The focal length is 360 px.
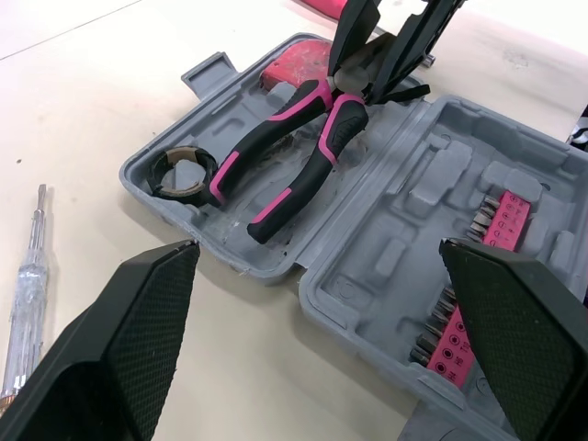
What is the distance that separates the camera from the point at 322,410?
156mm

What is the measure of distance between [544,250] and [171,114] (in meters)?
0.257

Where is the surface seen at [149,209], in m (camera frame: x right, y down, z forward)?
(-0.085, -0.008, 0.213)

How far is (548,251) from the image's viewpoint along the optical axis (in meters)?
0.199

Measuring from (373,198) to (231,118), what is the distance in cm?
11.3

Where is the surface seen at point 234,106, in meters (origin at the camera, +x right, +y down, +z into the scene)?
(-0.041, -0.084, 0.257)

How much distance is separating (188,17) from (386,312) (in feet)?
1.092

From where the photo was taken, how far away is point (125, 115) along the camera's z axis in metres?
0.262

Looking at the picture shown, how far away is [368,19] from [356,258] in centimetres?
14.7

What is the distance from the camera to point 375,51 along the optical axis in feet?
0.734

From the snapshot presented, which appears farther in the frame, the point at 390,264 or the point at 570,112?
the point at 570,112

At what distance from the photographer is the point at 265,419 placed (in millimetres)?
155

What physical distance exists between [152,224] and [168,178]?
1.22 inches

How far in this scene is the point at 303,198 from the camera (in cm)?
19.2

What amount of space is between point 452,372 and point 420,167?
0.124m

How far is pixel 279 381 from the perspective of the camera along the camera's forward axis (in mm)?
163

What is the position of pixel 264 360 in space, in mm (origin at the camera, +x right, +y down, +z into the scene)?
(-13, 64, 168)

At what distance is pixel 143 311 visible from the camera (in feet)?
0.218

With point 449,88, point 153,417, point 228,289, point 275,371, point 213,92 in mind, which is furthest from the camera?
point 449,88

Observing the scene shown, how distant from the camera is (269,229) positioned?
0.615ft

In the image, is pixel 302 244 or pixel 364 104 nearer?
pixel 302 244

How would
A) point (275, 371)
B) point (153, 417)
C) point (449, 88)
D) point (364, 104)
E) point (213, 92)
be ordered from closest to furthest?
1. point (153, 417)
2. point (275, 371)
3. point (364, 104)
4. point (213, 92)
5. point (449, 88)

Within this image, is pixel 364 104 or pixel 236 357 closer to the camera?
pixel 236 357
